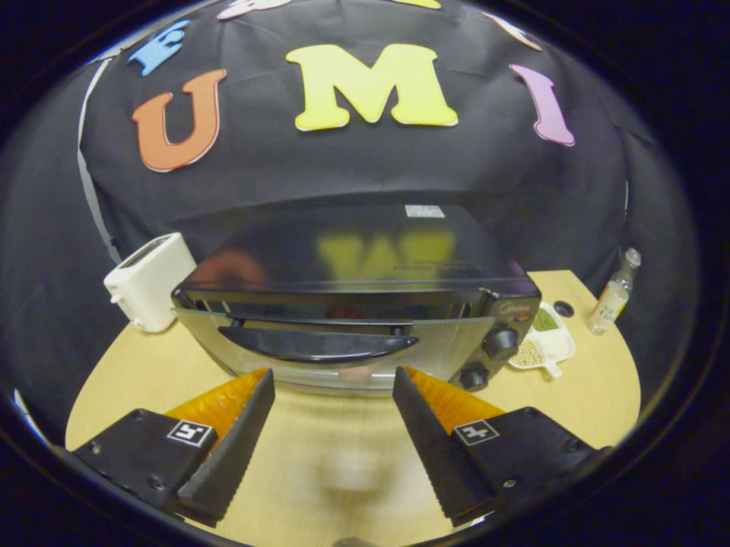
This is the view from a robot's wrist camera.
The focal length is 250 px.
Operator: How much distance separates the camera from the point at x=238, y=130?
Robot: 0.404 m
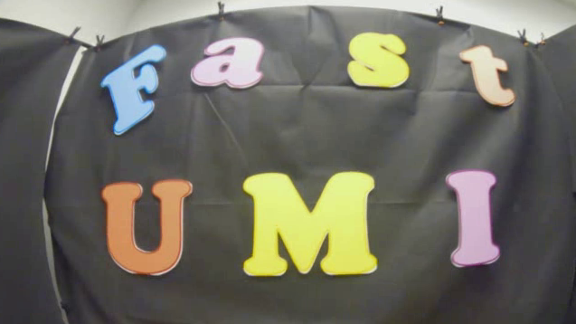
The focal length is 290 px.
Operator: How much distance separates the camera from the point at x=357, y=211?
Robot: 0.738 m
